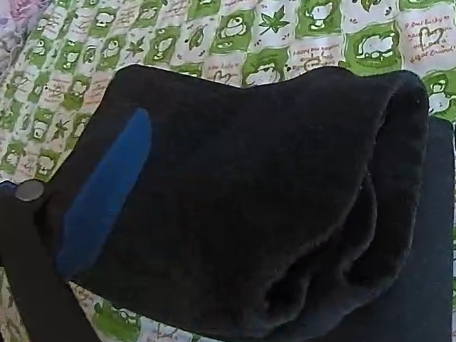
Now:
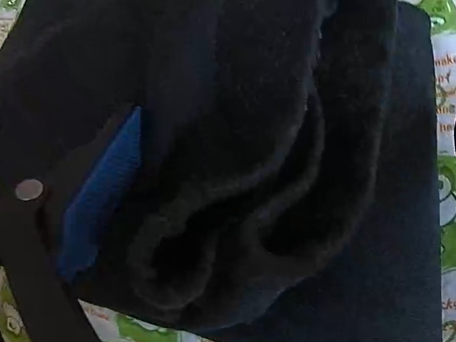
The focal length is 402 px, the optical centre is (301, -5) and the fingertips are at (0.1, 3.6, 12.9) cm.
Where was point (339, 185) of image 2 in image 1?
[387, 240]
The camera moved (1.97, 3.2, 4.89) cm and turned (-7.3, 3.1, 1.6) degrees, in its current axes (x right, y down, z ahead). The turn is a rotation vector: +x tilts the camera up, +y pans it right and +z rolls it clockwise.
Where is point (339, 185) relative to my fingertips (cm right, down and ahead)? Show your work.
In image 1: (387, 240)
Lens distortion: too large to triangulate
Estimated depth ≈ 9.9 cm
Right of the camera ≈ 1.0 cm
Down from the camera ≈ 5.1 cm
Offset = (right, down, depth) − fingertips = (1.0, 5.1, 9.9) − (0.1, 3.6, 12.9) = (0.9, 1.5, -3.0) cm
Would closing now pinch that exact spot? maybe
